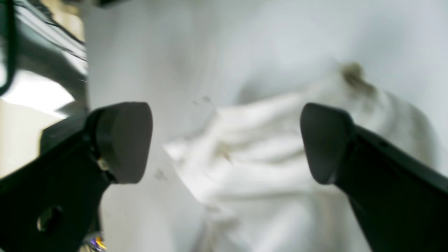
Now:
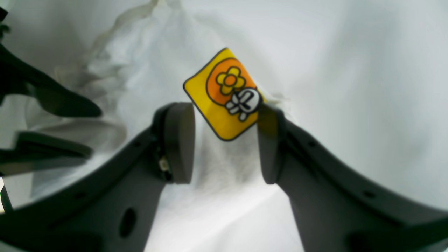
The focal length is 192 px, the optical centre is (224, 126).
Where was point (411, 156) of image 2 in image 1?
out of view
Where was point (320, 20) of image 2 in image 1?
out of view
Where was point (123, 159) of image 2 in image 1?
on the gripper
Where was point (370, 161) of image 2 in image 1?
out of view
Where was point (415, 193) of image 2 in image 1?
out of view
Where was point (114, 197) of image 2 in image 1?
on the gripper
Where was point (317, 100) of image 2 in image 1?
out of view
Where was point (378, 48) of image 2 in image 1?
out of view
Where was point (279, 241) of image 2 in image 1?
out of view
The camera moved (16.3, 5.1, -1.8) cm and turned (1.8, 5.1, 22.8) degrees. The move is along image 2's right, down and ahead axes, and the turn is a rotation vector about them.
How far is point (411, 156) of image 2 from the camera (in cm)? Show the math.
Same point in image 1: out of view, so can't triangulate
Estimated depth ~ 14.9 cm
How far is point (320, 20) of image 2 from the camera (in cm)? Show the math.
Same point in image 1: out of view, so can't triangulate
Estimated depth ~ 19.1 cm
